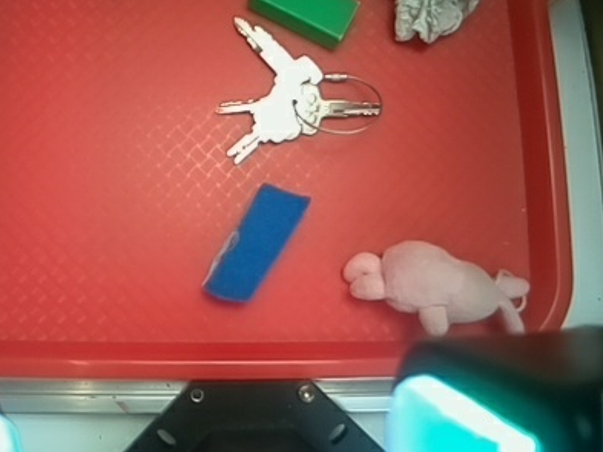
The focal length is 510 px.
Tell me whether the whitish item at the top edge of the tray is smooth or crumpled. The whitish item is crumpled.
Distance, the surface at 186,123 to the surface at 194,356? Measure in metres. Answer in JSON. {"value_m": 0.131}
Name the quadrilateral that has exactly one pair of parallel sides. A trapezoid (trapezium in British English)
Any idea how far the surface at 72,16 is from the surface at 543,322? Measure in metres. Answer in JSON. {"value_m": 0.322}
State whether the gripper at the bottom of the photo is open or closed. The gripper looks open, with a wide gap between its visible parts and nothing held between them.
Quick check: how far is the surface at 330,141 from the keys near 283,108? Measure in metres. Answer in JSON. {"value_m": 0.034}
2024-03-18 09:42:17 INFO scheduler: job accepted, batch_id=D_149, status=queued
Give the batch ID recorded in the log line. D_149
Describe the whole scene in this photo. A red textured tray with a raised rim holds several small objects, including a bunch of silver keys on a ring, a blue rectangular piece, a pink plush toy, part of a green block and a crumpled whitish item. Dark parts of the gripper show along the bottom edge, with a bright teal glow at the lower right.
